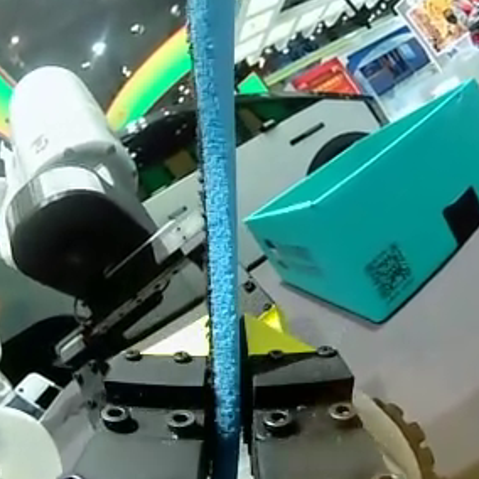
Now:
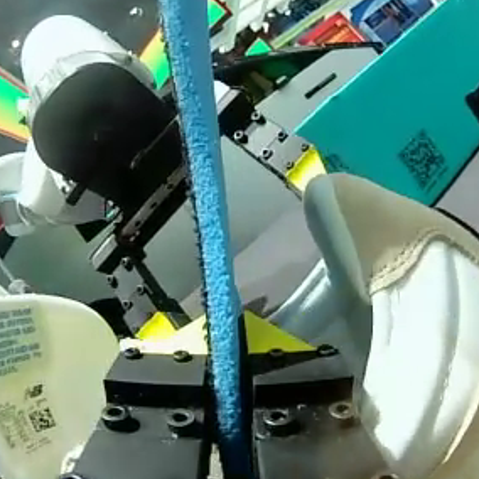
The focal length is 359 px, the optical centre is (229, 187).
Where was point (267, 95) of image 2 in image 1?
[253, 136]
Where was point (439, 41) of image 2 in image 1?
[428, 150]
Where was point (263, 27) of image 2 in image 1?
[259, 62]
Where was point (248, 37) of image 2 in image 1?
[243, 71]
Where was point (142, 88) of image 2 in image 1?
[122, 215]
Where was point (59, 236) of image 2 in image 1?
hidden
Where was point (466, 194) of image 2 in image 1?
[425, 312]
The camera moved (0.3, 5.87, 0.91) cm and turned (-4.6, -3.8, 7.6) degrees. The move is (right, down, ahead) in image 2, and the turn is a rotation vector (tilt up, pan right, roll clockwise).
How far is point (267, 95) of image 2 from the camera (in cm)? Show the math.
Match in image 1: (253, 136)
Lens distortion: small
With the camera's turn undone = (253, 136) rotated by (4.6, 3.8, -7.6) degrees = (268, 101)
Parallax in y = 101 - 95 = 6 px, too small to triangulate
Depth ~ 269.6 cm
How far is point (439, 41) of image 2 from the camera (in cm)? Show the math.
Match in image 1: (428, 150)
Lens distortion: too large to triangulate
Depth ~ 30.5 cm
